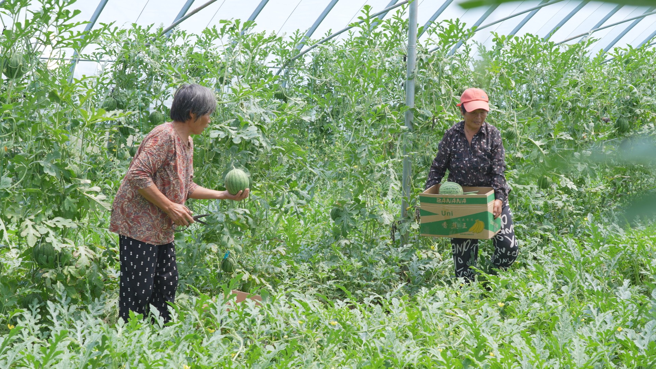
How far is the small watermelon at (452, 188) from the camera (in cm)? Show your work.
Opposite edges: (438, 190), (463, 190)
True size ~ 15.0 cm
Apparent size = 463 - 438 = 25 px
Focal length ~ 550 px
Depth = focal length * true size / apparent size = 550 * 15.0 / 25 = 330.0 cm
